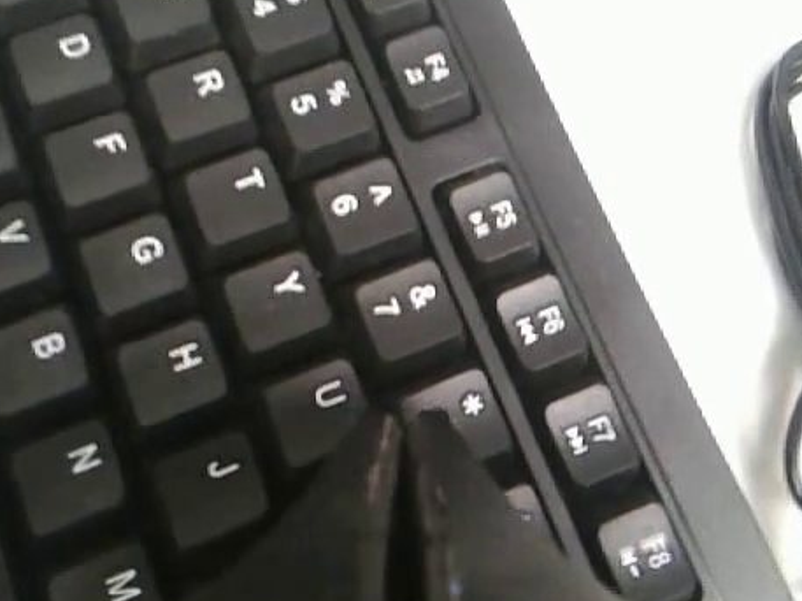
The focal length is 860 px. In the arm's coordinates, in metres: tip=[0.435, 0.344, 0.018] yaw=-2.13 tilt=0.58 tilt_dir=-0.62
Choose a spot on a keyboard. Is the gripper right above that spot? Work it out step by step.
Keyboard: at (150, 208)
Spot straight below the gripper: (397, 517)
Error right in the picture ≈ -0.042 m
Error up in the picture ≈ 0.048 m
Picture right, in the arm's axes = (cos(yaw), sin(yaw)) = (cos(-2.13), sin(-2.13)) = (-0.531, -0.848)
Picture up, in the arm's axes = (-sin(yaw), cos(yaw)) = (0.848, -0.531)
Move = error right * picture right + error up * picture up = -0.042 * (-0.531, -0.848) + 0.048 * (0.848, -0.531) = (0.063, 0.010) m
Goal = tip + move = (0.435, 0.344) + (0.063, 0.010) = (0.498, 0.354) m
Length of the move = sqrt(0.063^2 + 0.010^2) = 0.064 m
Lined up (within 0.02 m)? 0.064 >= 0.02, so no
